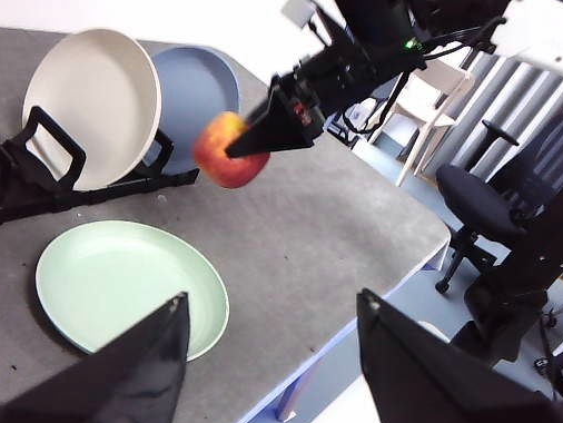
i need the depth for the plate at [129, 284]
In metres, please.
0.549m.
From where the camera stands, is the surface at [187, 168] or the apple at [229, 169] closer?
The apple at [229, 169].
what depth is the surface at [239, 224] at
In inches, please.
29.4in.
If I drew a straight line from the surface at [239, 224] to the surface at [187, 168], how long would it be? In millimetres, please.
113mm.
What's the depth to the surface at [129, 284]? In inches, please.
21.6in.
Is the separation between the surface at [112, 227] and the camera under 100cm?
Yes.
